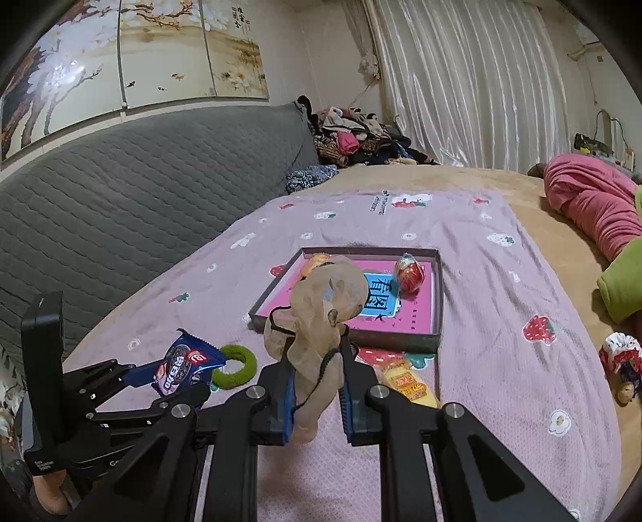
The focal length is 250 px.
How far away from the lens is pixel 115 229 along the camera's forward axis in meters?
0.549

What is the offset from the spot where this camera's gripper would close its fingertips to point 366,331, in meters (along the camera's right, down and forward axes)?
(0.062, 0.031, 0.193)

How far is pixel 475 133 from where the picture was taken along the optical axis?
1.750m

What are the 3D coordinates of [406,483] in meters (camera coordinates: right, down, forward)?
(0.020, 0.047, 0.040)

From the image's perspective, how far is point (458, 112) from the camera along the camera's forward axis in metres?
1.689

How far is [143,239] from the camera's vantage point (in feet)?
2.111

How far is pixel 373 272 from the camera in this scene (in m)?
0.476

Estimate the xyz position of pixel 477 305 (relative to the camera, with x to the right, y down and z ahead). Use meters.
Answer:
(0.254, 0.040, 0.336)

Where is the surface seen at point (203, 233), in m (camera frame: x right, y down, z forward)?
(-0.445, -0.182, 0.862)

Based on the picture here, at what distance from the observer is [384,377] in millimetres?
252

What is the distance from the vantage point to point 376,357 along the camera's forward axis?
0.312 meters

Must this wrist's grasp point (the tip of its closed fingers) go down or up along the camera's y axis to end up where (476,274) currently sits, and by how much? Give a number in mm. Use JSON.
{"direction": "up", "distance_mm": 48}

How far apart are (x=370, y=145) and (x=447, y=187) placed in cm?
103.4

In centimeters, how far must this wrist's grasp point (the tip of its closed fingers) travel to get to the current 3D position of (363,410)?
5.9

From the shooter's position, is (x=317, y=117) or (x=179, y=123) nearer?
(x=179, y=123)

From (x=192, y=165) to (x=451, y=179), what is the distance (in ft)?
3.807

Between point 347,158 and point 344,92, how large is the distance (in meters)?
1.204

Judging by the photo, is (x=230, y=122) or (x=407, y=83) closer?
(x=230, y=122)

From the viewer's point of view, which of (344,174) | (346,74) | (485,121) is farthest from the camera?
(346,74)

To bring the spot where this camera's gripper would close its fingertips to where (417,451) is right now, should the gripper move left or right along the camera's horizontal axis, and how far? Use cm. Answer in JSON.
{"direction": "right", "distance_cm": 2.5}

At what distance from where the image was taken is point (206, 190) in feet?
2.858

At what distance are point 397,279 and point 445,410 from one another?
349 millimetres

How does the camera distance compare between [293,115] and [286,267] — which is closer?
[286,267]

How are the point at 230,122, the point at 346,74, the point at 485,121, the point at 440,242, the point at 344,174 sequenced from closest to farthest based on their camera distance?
the point at 440,242
the point at 230,122
the point at 344,174
the point at 485,121
the point at 346,74

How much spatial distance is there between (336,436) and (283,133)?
158.9cm

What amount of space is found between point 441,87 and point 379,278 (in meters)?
2.438

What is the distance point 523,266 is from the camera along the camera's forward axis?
374mm
